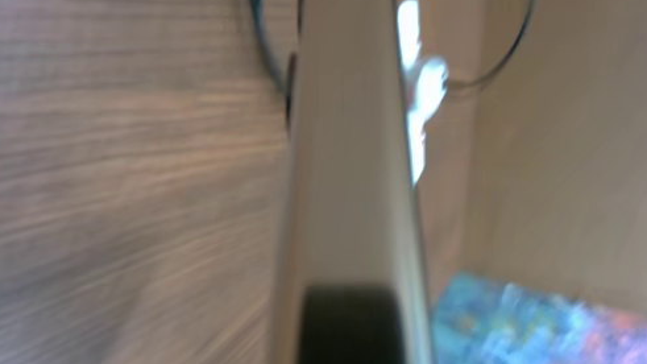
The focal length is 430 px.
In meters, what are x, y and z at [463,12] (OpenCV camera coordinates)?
(0.222, -0.268, 0.663)

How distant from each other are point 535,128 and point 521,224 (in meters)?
0.199

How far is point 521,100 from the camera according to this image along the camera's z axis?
2.617 ft

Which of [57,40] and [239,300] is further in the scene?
[239,300]

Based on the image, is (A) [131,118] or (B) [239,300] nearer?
(A) [131,118]

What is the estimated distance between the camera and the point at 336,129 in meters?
0.064

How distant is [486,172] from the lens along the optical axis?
865 mm

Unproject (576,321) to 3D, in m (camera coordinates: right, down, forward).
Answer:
(0.528, 0.290, 0.847)

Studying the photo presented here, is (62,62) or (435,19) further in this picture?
(435,19)

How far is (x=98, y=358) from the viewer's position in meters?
0.223

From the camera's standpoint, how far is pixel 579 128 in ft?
2.475

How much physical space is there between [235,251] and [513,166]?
69.7 cm

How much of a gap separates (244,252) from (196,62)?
132 mm

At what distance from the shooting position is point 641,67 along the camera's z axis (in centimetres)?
68.3

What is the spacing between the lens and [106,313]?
0.223 metres

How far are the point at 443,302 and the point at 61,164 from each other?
3.084 ft

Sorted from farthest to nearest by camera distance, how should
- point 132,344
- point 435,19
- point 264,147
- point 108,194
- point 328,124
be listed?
point 435,19, point 264,147, point 132,344, point 108,194, point 328,124

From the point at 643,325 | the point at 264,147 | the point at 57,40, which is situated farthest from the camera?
the point at 643,325

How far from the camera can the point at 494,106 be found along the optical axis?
826mm

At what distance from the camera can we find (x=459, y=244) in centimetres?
89.1

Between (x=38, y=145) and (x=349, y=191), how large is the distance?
0.176 metres

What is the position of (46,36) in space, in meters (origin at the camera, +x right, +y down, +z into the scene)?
(-0.112, -0.059, 0.183)

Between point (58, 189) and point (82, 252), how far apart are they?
0.033 meters
